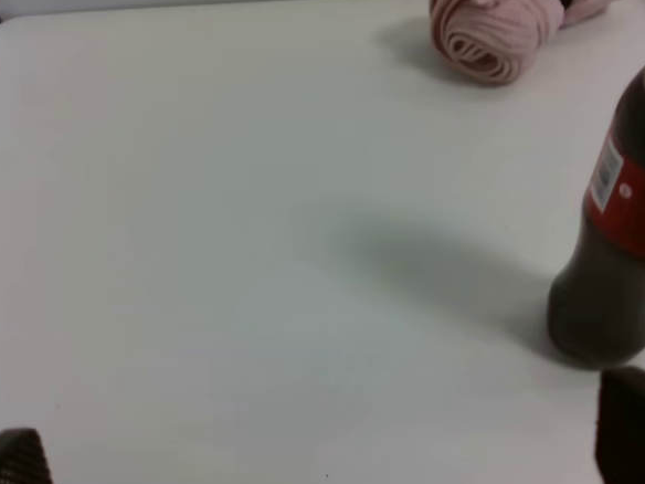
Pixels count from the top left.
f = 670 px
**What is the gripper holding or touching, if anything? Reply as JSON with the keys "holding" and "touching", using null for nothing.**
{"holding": null, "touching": null}

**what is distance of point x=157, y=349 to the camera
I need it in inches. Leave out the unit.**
17.0

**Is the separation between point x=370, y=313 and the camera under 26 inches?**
Yes.

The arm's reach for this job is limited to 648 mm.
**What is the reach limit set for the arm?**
648 mm

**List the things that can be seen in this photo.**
dark bottle with a red label, pink coiled bundle, white tabletop, black gripper tips

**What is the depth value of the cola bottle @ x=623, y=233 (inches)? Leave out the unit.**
12.4

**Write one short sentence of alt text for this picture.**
A dark bottle with a red label stands on a white tabletop, with a pink coiled bundle near the far edge.

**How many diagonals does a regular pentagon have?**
A regular pentagon has five diagonals.

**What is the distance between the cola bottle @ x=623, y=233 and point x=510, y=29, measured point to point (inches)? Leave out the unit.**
10.6

